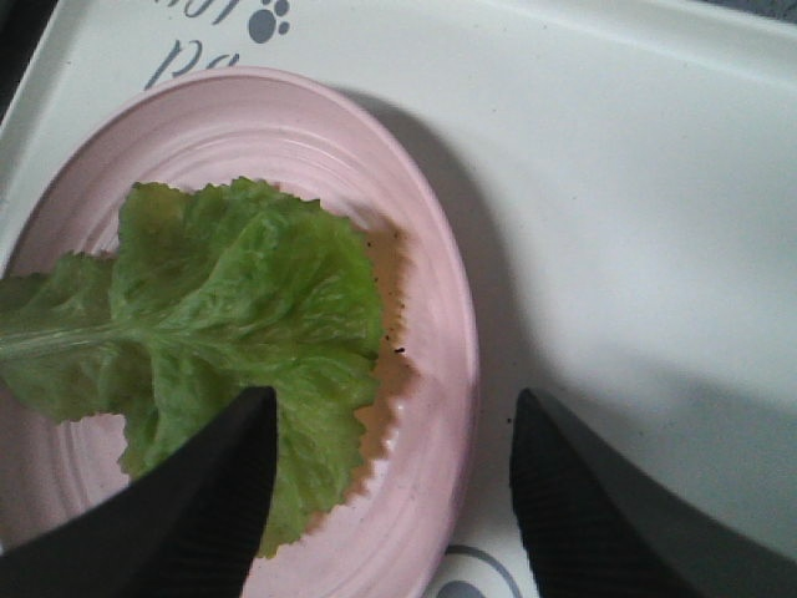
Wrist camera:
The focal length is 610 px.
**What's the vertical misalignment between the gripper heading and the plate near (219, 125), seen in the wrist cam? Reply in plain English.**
It's 1.7 inches up.

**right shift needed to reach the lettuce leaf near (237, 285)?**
No

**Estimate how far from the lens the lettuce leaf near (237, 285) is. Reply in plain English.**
7.1 inches.

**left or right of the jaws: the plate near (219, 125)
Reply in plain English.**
Left!

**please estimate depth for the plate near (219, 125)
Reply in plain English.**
The camera is 8.6 inches from the plate near (219, 125).

